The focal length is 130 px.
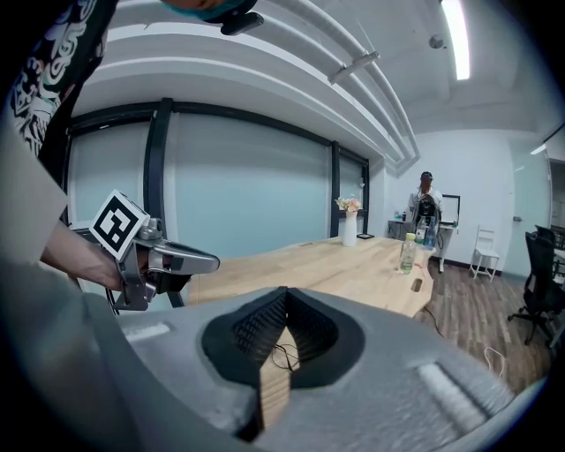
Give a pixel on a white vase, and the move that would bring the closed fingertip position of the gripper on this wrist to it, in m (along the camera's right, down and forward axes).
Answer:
(350, 226), offset (0.472, -0.026, 0.778)

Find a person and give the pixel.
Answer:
[425, 205]

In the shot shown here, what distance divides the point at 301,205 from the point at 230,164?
0.836 metres

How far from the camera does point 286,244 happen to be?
4.646ft

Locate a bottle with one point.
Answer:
(408, 252)

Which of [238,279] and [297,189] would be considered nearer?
[238,279]

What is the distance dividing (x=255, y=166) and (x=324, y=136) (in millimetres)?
1009

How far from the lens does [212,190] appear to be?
97.9cm

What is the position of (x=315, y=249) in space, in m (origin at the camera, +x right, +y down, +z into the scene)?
(0.208, 0.177, 0.857)

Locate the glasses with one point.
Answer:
(284,355)

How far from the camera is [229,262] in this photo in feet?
2.109

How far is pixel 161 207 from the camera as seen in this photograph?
72.1cm

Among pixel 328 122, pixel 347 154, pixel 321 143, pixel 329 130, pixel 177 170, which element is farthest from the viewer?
pixel 347 154

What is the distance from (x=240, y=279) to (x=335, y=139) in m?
1.871

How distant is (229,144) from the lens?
100.3 cm

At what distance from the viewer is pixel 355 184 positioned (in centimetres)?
212.3

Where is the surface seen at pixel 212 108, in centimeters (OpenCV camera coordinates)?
(-59.1, -94.3, 81.5)

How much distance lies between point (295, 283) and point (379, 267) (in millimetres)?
421

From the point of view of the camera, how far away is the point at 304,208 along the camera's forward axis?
1501 mm

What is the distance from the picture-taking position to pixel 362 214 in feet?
7.511

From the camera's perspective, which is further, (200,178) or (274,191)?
(274,191)
